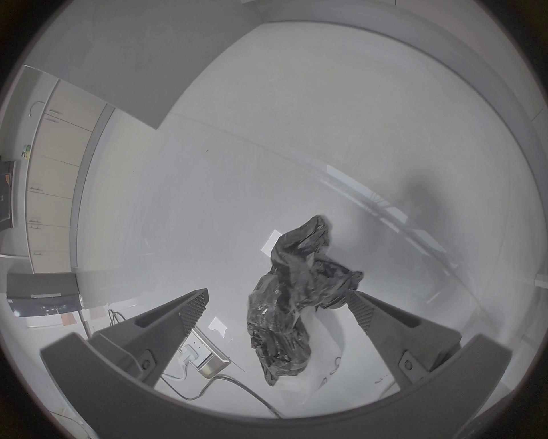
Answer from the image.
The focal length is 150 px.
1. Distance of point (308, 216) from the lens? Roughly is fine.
17 cm.
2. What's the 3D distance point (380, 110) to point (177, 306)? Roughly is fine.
30 cm.
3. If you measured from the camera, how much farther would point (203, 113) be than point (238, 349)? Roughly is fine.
6 cm.
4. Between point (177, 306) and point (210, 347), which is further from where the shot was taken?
Point (210, 347).
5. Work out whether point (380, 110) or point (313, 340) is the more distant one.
Point (380, 110).
